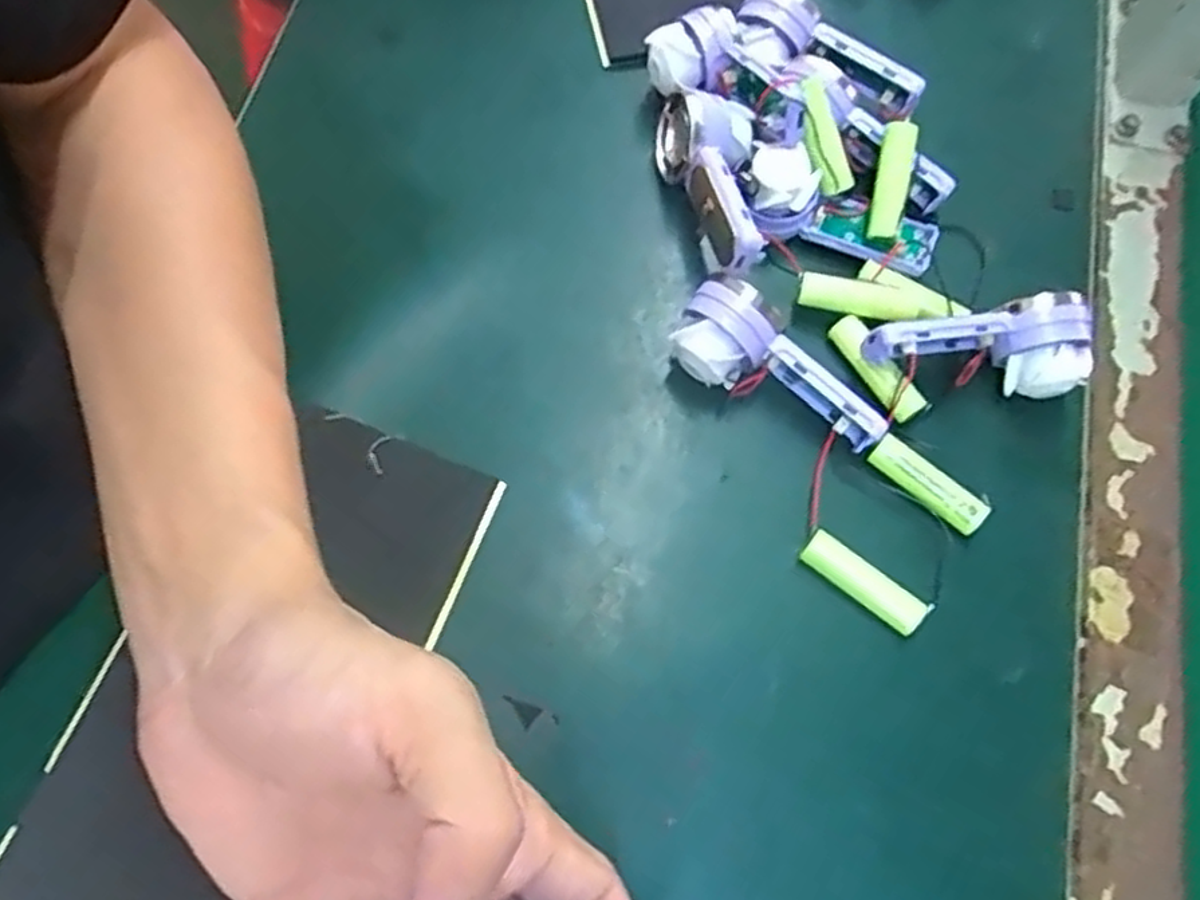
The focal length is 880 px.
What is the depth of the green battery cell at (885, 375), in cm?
37.3
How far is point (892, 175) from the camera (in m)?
0.38
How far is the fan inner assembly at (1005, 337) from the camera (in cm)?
36.3
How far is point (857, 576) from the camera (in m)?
0.34
